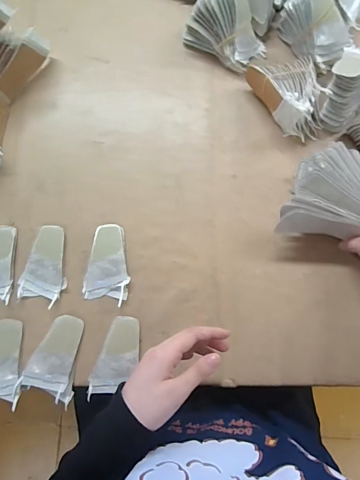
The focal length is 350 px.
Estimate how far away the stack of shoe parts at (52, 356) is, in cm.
45.3
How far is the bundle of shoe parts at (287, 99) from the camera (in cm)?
50.5
